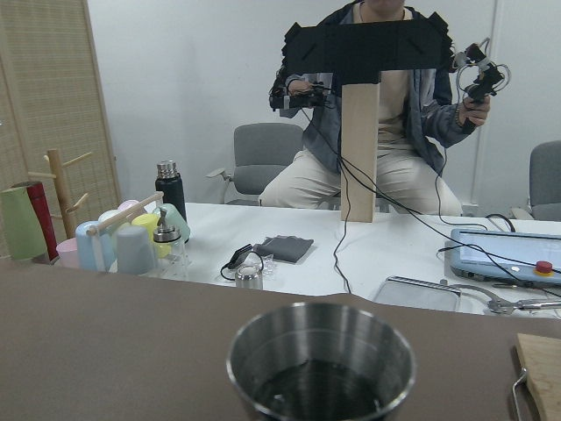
> Is the spot at <363, 305> more distant from the camera than 1200 millimeters? Write 1 for yes and 0 for no.
0
> Estimate the distance that separates the spot at <228, 282> and the spot at <431, 292>. [millimetres] Number only.
426
> What is the depth value of the spot at <436, 40>? [millimetres] Number only.
1032
> Kindly provide the distance between the spot at <436, 40> and the spot at <403, 323>. [millimetres] Number only.
781
> Quick one: the spot at <228, 282> or the spot at <431, 292>, which is farther out from the camera?
spot at <228, 282>
